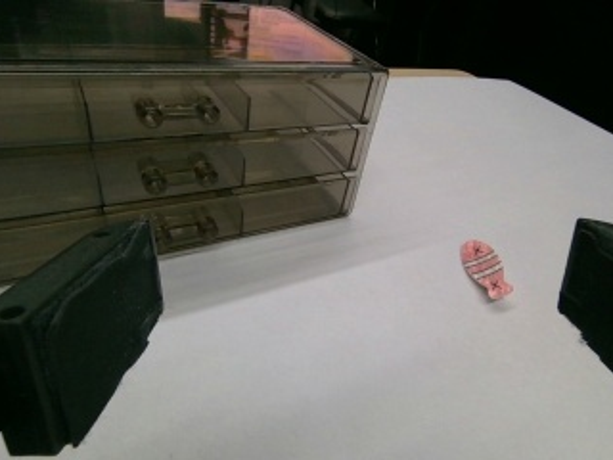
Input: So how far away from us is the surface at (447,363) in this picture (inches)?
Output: 8.1
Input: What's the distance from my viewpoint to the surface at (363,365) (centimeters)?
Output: 19.7
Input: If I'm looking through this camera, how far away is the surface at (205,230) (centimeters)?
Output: 24.0
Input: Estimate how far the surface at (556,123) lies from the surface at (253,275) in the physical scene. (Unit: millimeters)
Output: 490
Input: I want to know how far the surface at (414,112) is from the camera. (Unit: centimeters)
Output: 46.3
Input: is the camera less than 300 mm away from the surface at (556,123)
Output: nope
